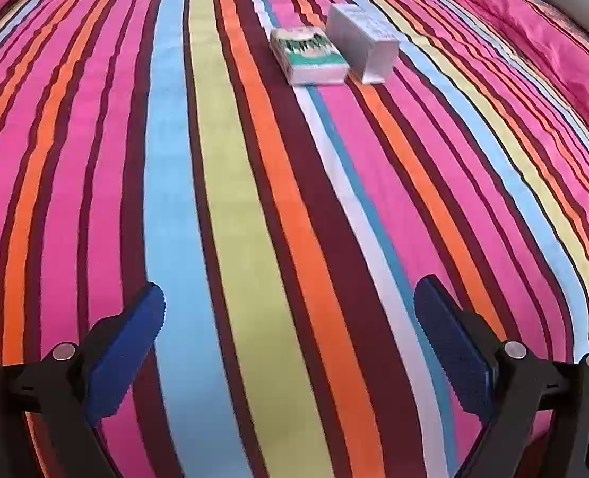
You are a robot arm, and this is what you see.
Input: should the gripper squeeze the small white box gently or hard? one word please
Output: gently
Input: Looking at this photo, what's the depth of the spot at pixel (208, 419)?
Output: 12.7 cm
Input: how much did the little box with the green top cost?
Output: i can't tell its price from the photo.
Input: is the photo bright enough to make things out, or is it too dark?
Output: it's bright enough to make things out clearly.
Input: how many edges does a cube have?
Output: twelve edges
